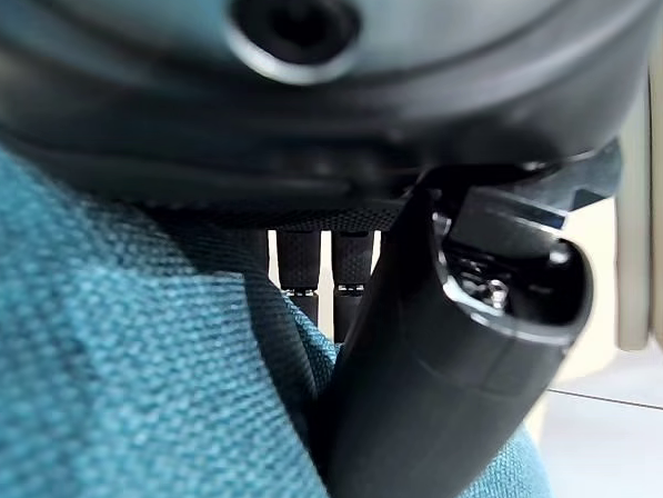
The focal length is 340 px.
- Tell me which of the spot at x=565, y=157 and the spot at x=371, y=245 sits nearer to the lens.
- the spot at x=565, y=157
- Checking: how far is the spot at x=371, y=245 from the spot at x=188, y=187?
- I get 85 mm.
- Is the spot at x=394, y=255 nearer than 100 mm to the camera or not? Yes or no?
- Yes
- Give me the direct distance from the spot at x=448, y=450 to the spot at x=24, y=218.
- Roughly 87 mm in a straight line.
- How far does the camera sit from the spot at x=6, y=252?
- Approximately 51 mm.
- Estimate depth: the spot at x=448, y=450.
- The depth is 68 mm.
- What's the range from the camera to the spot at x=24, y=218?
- Around 56 mm.
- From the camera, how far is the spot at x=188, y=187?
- It's about 65 mm away.
